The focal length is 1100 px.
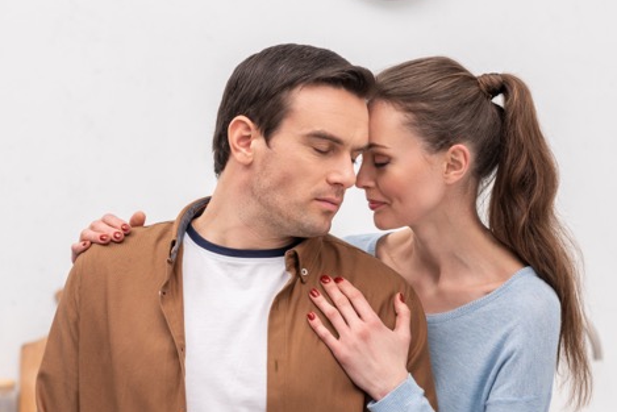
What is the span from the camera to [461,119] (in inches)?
67.0

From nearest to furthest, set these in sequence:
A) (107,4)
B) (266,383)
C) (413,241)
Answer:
(266,383) → (413,241) → (107,4)

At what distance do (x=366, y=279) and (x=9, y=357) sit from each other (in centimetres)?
152

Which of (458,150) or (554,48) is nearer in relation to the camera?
(458,150)

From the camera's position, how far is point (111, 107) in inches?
112

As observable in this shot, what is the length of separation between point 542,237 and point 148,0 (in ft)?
4.76

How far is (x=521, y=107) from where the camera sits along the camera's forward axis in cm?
174

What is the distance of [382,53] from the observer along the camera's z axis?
287cm

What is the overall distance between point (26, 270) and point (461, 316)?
4.92ft

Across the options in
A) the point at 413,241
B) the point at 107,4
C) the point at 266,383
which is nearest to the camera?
the point at 266,383

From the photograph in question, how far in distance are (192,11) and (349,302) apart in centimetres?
145

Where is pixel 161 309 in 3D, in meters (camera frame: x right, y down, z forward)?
(-0.21, 0.15, 1.54)

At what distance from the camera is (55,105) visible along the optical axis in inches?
112

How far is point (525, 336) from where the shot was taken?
163 centimetres

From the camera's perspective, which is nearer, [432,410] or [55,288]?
[432,410]

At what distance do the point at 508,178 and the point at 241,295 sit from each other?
0.48 meters

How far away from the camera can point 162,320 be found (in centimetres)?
154

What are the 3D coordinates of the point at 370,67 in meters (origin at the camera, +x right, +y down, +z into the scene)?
(0.16, -0.36, 2.85)

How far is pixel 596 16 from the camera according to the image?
113 inches

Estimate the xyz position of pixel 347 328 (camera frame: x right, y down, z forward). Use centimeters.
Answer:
(6, 17, 155)

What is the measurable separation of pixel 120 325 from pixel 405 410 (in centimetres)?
42

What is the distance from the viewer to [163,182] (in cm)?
286

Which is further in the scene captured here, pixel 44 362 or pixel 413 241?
pixel 413 241
